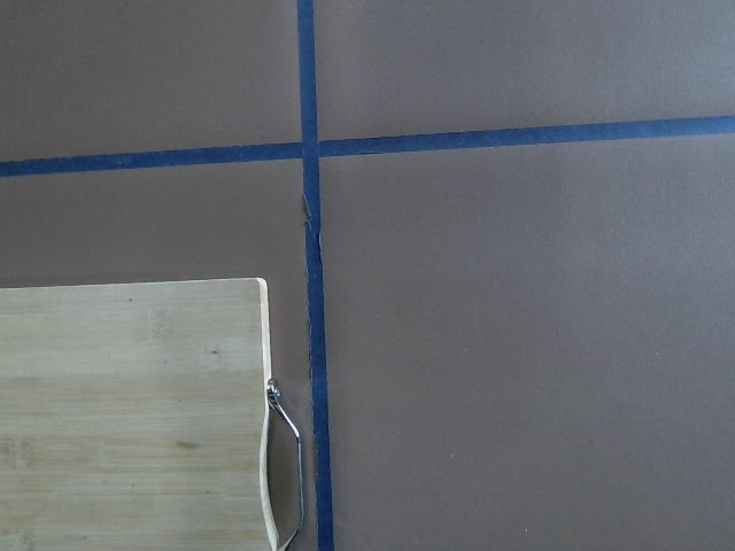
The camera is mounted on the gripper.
> Could you estimate how far the spot at (233, 103) is from the camera, in centimetres? Leave out the unit.
33.7
> need distance the spot at (77, 433) to the spot at (558, 388)
Answer in centimetres. Leave out the unit.
29.6
> How far does the spot at (288, 140) sit from the spot at (324, 123), in centimetres? Leave out the unit.
2.5
> I'd like the distance from the camera to the spot at (77, 433). Answer in centimetres. Leave out the unit.
32.6
> Measure the spot at (443, 21) to the spot at (233, 103), straight line. Answer in centimetres. Leave out the unit.
14.1
